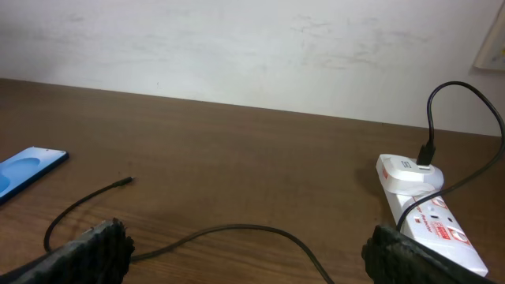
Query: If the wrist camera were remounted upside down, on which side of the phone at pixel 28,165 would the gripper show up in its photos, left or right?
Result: Left
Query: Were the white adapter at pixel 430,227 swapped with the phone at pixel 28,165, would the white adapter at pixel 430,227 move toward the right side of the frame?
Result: No
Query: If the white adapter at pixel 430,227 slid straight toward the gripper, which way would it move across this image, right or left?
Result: Left
